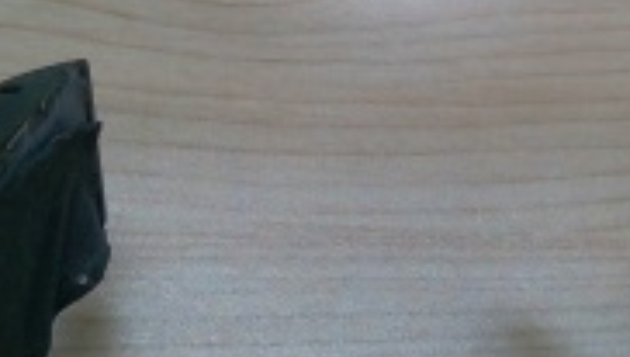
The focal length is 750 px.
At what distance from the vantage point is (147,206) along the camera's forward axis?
5.57 inches

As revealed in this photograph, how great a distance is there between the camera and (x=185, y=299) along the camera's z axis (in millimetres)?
134

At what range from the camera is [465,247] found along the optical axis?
148 millimetres

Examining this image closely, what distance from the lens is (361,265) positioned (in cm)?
14.3

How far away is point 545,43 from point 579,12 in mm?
16

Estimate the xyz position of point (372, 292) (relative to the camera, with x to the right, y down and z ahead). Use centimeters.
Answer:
(1.1, 2.0, 14.1)

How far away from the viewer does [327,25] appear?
16.9 cm

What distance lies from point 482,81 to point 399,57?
20mm

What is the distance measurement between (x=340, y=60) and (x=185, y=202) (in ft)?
0.16

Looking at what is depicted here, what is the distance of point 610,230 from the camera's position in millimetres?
156

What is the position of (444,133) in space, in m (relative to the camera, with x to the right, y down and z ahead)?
(0.028, -0.010, 0.160)

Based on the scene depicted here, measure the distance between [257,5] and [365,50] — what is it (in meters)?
0.03

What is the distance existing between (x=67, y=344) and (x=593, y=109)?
121 millimetres

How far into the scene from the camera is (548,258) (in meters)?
0.15

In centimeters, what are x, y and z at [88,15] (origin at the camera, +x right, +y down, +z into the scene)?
(-4.8, -3.5, 15.9)

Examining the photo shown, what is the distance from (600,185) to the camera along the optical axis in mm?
161

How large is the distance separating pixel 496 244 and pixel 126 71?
0.271ft

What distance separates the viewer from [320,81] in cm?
16.1
